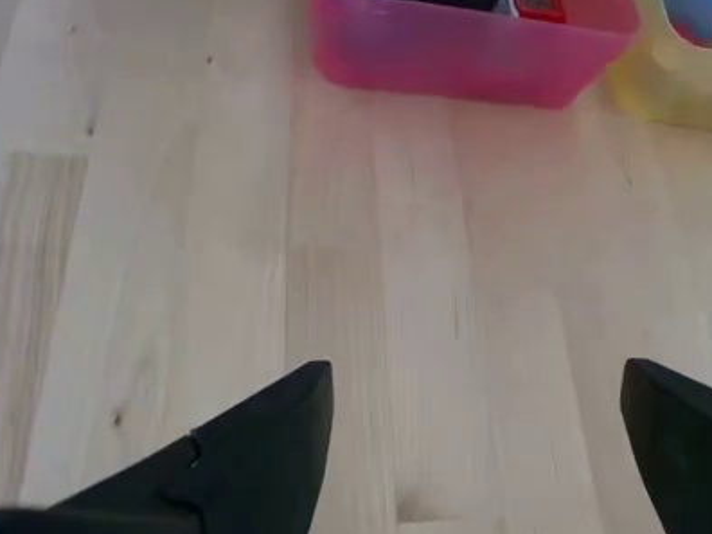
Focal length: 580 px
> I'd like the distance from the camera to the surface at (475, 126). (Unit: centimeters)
34.8 cm
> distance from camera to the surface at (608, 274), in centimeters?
31.2 cm
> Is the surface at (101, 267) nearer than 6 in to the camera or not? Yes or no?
no
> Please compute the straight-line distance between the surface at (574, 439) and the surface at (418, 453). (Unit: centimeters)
7.8 cm
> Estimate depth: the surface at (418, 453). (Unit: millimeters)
252 mm
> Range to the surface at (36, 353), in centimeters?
25.3 cm
